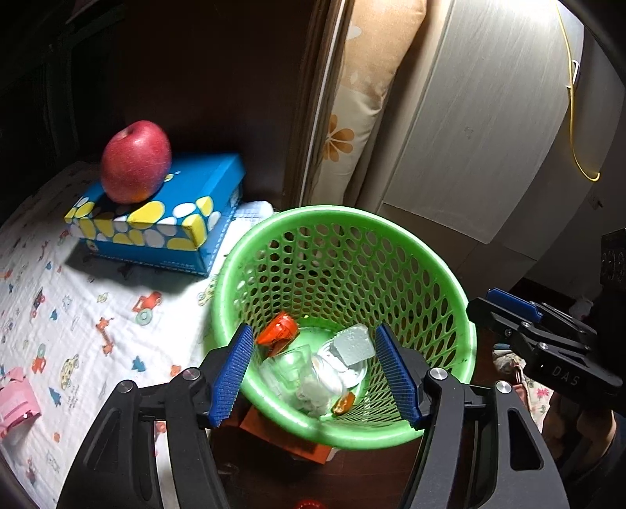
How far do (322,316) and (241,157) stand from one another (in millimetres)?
305

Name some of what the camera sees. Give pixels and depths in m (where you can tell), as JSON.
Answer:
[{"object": "pale foam block", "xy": [352, 345], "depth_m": 0.393}, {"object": "orange wrapper", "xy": [278, 333], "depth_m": 0.341}, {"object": "green mesh basket", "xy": [340, 213]}, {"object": "pink wrapper", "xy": [14, 396]}, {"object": "blue tissue box", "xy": [164, 219], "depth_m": 0.191}, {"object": "red apple", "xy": [135, 161], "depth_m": 0.166}]

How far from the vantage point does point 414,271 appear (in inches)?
11.82

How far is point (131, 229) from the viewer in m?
0.19

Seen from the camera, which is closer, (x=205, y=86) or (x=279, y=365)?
(x=205, y=86)

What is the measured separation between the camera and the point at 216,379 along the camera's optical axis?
0.07 m

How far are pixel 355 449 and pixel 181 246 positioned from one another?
226 mm

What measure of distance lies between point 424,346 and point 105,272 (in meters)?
0.44

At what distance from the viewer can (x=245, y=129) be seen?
269 millimetres

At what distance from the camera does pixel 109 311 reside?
207mm

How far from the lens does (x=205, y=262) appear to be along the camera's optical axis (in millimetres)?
242

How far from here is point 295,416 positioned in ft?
0.46

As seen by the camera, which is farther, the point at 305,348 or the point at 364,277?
the point at 305,348

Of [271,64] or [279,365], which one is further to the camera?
[279,365]

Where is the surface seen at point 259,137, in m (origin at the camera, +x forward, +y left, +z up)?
(0.277, 0.069, 0.168)

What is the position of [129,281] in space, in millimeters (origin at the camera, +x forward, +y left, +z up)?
(237, 228, -19)

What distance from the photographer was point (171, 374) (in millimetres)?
181

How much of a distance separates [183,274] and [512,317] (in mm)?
317
